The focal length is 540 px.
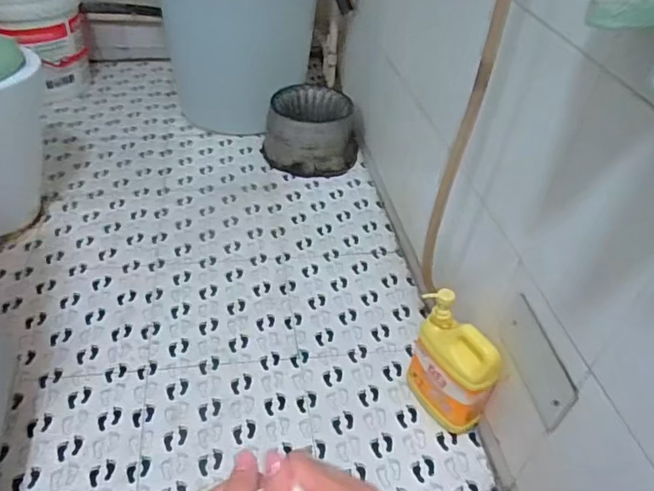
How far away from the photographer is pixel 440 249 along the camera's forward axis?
42.45 inches

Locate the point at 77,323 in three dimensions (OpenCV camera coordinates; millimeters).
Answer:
(-529, 165, 1115)

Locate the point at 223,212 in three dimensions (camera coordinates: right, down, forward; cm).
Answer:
(-28.0, -8.9, 144.8)

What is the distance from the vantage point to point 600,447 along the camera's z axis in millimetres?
695

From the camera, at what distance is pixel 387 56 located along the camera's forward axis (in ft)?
4.658

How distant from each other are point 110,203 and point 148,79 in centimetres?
76.9

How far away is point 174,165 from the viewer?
159.1 cm

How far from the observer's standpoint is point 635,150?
0.600 metres

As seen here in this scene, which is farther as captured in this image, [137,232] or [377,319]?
[137,232]

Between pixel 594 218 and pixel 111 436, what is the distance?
2.754 feet

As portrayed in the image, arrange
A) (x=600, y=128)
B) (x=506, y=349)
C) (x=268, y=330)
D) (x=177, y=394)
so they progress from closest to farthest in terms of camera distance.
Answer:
(x=600, y=128), (x=506, y=349), (x=177, y=394), (x=268, y=330)

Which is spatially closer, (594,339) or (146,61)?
(594,339)

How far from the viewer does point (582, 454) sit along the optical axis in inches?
28.79

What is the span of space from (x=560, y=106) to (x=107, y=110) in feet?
5.015

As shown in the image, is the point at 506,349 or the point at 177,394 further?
the point at 177,394

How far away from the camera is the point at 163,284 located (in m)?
1.231

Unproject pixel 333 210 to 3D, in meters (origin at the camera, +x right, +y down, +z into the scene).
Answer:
(0.016, -0.094, 1.481)

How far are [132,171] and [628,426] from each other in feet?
4.437

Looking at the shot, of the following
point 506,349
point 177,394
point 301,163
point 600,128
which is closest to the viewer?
point 600,128

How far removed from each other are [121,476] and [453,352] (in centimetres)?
59.3

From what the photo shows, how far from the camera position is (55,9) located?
5.390 ft

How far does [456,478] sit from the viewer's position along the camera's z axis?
94.8cm

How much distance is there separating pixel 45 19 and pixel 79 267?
87.3 cm
